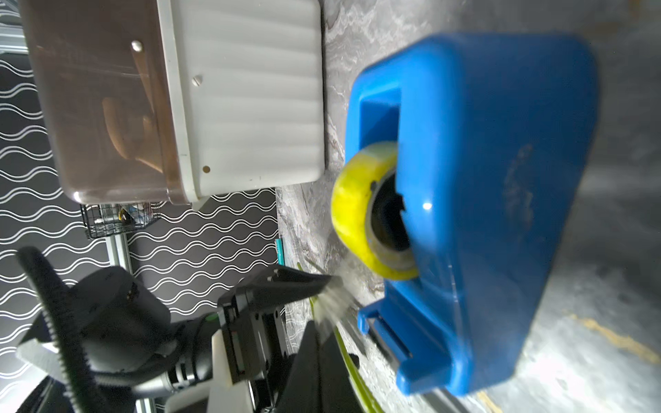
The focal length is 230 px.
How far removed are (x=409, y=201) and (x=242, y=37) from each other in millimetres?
201

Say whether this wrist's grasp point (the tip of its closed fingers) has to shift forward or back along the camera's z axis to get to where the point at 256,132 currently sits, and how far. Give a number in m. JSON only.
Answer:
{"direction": "forward", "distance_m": 0.111}

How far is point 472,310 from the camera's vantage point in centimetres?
6.8

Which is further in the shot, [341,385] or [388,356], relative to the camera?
[388,356]

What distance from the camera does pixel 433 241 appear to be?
6.2cm

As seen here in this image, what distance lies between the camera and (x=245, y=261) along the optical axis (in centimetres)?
70.2

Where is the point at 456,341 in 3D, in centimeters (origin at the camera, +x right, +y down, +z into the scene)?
(4.5, 4.2, 7.6)

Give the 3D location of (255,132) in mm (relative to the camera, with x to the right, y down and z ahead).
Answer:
(-58, -58, 206)

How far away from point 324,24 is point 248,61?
83 millimetres

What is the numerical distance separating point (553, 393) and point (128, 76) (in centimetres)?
28.2

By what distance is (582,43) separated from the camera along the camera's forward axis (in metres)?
0.059

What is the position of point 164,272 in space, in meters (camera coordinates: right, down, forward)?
(-0.426, 0.177, 0.629)

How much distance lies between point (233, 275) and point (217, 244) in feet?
0.338

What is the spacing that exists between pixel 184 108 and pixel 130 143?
0.157ft

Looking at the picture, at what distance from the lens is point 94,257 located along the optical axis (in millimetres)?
570

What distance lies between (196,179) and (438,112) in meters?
0.195

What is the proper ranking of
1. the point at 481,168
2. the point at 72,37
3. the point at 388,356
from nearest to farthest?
the point at 481,168 < the point at 388,356 < the point at 72,37

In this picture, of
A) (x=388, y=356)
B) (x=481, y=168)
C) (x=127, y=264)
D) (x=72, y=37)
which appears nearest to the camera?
(x=481, y=168)

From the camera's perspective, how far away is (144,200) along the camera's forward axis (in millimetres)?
197

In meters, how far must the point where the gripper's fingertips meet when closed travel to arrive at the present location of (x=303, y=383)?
0.033

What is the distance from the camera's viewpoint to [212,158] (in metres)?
0.196

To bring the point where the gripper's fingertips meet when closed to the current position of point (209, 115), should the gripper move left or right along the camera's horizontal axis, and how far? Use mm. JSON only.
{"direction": "left", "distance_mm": 92}

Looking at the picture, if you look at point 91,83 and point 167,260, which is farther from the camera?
point 167,260

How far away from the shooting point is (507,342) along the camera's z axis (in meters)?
0.079

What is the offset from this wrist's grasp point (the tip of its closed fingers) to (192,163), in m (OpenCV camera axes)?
(-0.107, -0.081, 0.096)

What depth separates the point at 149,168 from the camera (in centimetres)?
18.7

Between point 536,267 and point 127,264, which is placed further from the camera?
point 127,264
